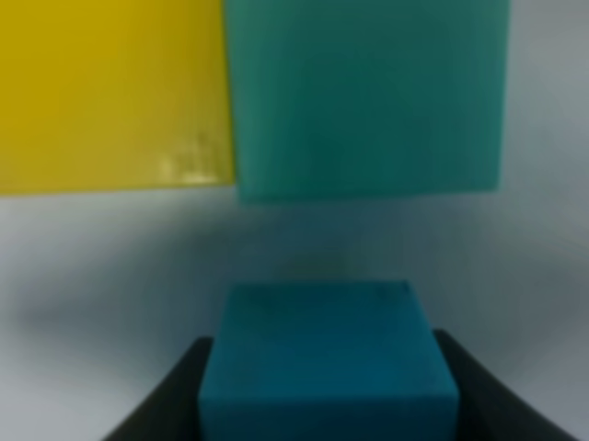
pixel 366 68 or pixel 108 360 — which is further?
pixel 108 360

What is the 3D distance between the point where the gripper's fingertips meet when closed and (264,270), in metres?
0.022

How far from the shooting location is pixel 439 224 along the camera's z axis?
12.3cm

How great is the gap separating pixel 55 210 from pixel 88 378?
42mm

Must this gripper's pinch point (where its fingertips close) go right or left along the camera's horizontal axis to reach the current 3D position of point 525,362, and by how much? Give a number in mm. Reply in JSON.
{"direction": "right", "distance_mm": 39}

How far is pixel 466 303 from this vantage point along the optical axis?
5.04 inches

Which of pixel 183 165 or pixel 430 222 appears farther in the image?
pixel 430 222

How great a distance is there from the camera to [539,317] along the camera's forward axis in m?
0.129

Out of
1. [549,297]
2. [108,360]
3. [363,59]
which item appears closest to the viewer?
[363,59]

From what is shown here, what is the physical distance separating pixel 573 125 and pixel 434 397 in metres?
0.064

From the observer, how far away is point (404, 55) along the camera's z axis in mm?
80

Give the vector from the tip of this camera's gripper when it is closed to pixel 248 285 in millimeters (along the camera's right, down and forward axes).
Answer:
(-13, -16, 5)

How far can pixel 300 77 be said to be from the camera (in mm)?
80

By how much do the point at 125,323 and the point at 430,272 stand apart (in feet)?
0.232

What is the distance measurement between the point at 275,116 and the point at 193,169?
0.015m

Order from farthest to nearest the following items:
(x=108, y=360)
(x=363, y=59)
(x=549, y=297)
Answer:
(x=549, y=297) > (x=108, y=360) > (x=363, y=59)

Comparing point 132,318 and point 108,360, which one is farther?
point 132,318

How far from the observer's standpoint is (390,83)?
0.265ft

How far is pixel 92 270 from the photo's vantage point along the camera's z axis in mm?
127

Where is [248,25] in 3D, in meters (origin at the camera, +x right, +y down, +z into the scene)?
(-0.007, -0.027, 0.079)

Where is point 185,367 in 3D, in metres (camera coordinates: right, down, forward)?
(-0.022, 0.029, 0.110)

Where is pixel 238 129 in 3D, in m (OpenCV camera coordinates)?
(-0.008, -0.014, 0.082)

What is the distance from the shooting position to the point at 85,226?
124mm

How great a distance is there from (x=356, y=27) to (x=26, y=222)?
0.281 feet

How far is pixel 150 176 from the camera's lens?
0.084 metres
